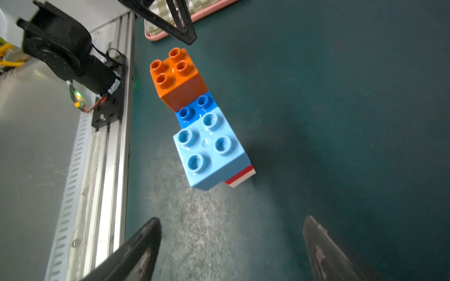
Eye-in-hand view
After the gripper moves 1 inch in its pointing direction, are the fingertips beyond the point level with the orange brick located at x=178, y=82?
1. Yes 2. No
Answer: 2
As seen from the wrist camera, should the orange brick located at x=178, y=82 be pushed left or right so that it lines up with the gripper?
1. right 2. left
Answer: 1
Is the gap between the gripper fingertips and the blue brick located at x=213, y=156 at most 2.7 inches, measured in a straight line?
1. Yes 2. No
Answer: 1
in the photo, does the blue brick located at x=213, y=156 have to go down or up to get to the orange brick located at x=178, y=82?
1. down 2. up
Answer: 2
